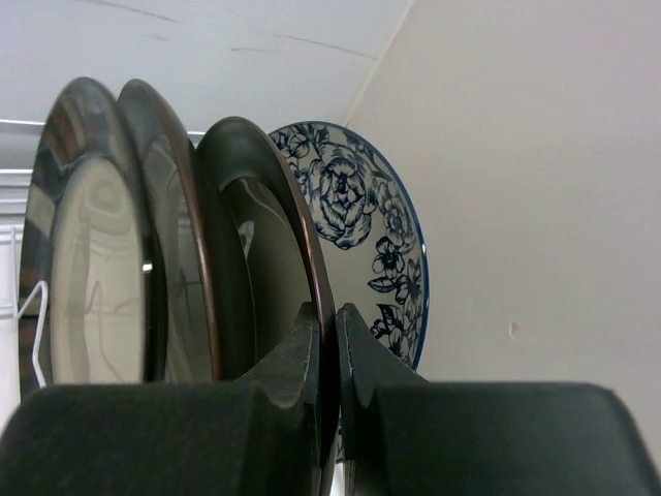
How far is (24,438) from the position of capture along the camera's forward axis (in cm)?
3.1

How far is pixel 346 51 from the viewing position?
0.38 metres

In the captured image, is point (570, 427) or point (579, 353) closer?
point (570, 427)

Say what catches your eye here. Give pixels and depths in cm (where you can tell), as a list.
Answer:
- dark-rimmed plate [263,248]
- blue flower plate [362,207]: 23.9 cm

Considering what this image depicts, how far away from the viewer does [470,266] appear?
335 millimetres

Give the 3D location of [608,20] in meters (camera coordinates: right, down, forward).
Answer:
(0.159, -0.137, 0.236)

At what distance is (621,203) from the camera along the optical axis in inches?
9.43

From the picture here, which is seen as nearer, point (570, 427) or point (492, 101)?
point (570, 427)

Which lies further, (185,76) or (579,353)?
(185,76)

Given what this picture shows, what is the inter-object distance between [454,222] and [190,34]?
0.26 m

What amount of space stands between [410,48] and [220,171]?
0.837 ft

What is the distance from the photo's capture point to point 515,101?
28.9 cm

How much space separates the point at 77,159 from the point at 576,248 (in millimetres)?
298

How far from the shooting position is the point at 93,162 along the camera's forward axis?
7.73 inches

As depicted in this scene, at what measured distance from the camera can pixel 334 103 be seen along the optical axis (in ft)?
1.42

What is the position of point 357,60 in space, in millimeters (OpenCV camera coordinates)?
(19, -188, 395)

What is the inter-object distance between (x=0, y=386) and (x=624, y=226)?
1.348 feet

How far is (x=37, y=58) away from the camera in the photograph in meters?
0.29
